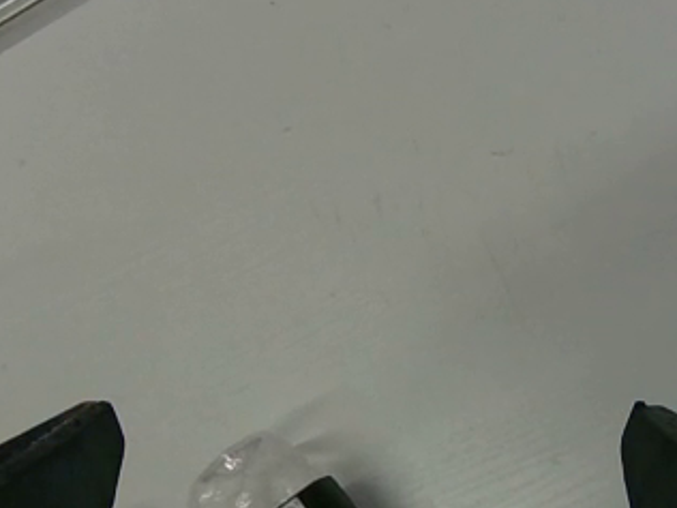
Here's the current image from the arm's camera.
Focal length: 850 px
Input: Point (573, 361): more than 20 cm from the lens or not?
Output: Yes.
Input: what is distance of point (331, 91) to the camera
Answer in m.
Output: About 0.469 m.
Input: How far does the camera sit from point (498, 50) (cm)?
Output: About 44.2 cm.
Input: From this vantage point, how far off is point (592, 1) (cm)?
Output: About 43.3 cm.
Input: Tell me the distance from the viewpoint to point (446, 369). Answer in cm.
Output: About 39.2 cm.
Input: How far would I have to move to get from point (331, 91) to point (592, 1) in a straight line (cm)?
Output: About 14.4 cm.
